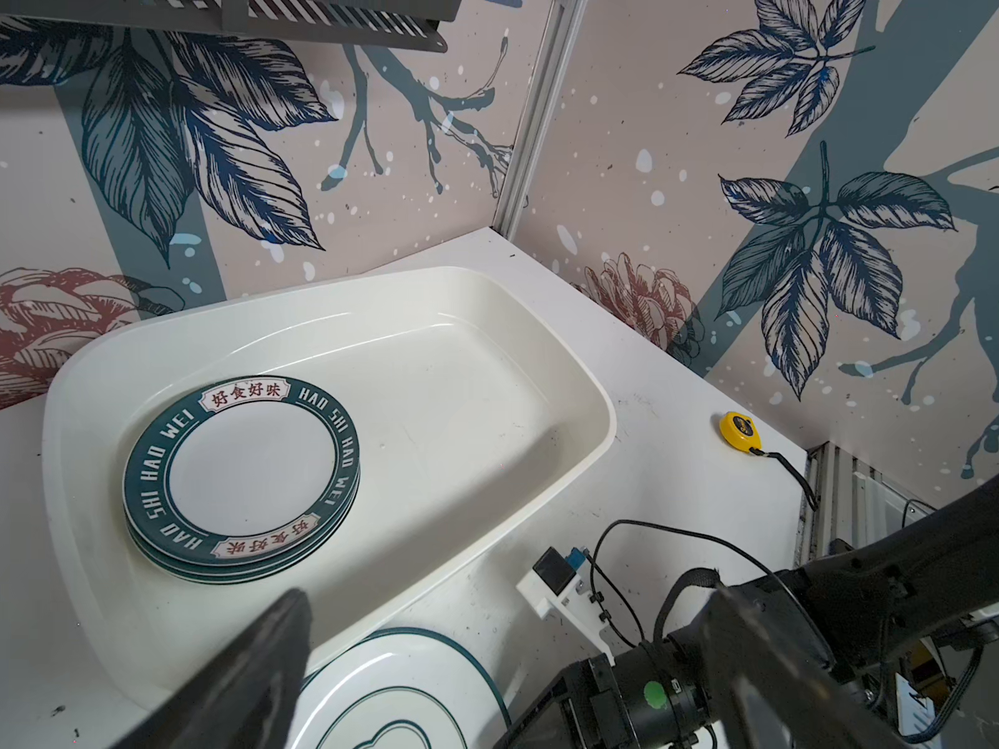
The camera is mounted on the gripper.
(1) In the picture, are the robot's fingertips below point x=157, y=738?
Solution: nope
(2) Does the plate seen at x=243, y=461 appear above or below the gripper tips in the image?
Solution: above
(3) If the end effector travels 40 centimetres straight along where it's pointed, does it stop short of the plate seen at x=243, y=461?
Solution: nope
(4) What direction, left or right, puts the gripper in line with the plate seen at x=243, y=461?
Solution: left
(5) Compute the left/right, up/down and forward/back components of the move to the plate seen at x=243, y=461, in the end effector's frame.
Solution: 24.0 centimetres to the left; 16.3 centimetres down; 25.6 centimetres forward
